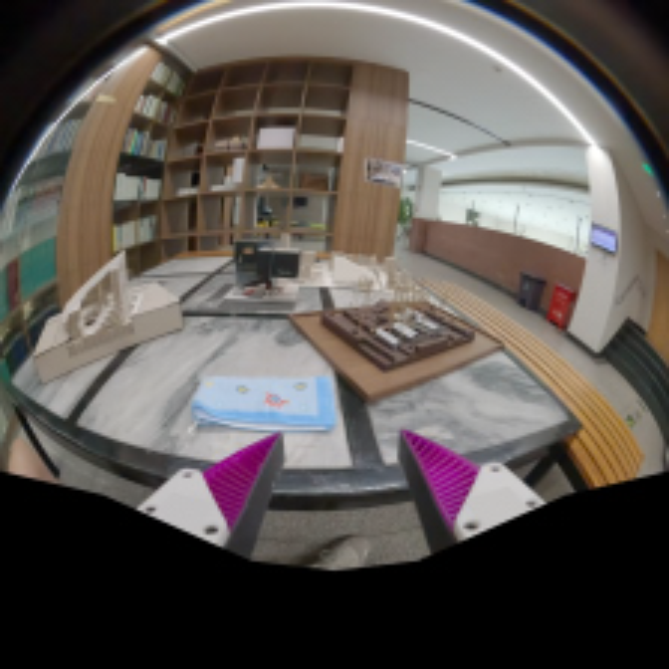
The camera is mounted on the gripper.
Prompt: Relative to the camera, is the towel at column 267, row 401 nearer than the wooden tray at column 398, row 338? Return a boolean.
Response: True

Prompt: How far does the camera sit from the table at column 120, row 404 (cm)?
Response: 37.1 centimetres

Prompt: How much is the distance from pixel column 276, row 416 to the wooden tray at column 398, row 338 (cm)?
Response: 38.4 centimetres

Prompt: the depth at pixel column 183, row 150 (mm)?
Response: 2438 millimetres

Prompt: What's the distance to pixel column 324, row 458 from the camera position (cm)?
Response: 35.9 centimetres

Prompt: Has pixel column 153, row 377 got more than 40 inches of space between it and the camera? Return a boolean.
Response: False

